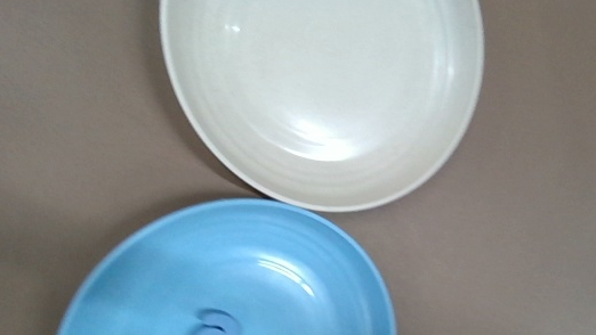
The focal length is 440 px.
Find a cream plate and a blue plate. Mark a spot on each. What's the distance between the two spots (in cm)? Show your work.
Cream plate: pixel (323, 60), depth ≈ 26.9 cm
Blue plate: pixel (263, 269), depth ≈ 26.8 cm
Gap in the image plane ≈ 13.2 cm
Depth gap = 26.9 - 26.8 = 0.1 cm
Total distance = sqrt(gap in the image plane^2 + depth gap^2) = sqrt(13.2^2 + 0.1^2) = 13.2 cm
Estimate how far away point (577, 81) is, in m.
0.348
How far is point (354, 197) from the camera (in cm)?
27.0
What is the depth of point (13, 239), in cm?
22.6
